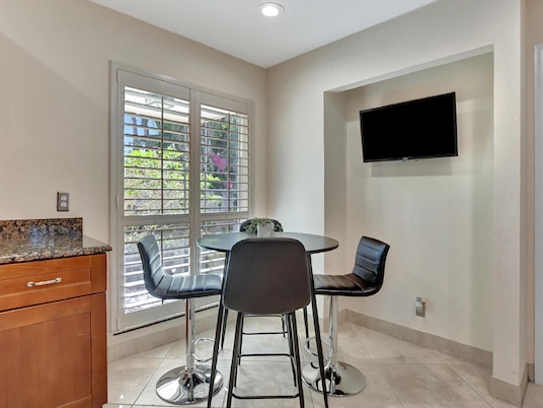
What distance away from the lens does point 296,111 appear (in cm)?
324

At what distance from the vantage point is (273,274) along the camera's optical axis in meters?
1.61

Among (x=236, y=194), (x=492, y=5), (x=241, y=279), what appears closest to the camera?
(x=241, y=279)

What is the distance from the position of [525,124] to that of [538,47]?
53cm

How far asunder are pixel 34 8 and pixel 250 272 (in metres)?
2.17

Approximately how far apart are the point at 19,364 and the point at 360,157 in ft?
9.44

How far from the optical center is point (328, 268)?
119 inches

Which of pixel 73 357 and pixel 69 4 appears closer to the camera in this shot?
pixel 73 357

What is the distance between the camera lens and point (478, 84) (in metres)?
2.40

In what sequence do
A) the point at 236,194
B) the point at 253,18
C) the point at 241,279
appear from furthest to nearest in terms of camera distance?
1. the point at 236,194
2. the point at 253,18
3. the point at 241,279

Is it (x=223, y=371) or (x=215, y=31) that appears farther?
(x=215, y=31)

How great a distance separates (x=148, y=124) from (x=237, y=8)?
1095 mm

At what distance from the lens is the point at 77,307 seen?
1650 millimetres

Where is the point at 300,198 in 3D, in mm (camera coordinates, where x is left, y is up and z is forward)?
(-286, 55, 3204)

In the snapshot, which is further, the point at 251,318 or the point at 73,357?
the point at 251,318

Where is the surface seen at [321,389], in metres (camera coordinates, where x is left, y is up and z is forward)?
(-0.32, -1.19, 2.06)

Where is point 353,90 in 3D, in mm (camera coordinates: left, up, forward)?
(-793, 1101, 3145)

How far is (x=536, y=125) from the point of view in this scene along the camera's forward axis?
211cm

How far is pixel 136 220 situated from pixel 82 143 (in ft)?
2.19

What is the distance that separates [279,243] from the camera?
1.58 metres

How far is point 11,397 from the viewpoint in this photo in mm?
1459

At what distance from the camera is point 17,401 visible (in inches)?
58.1

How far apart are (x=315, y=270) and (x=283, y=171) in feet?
3.51
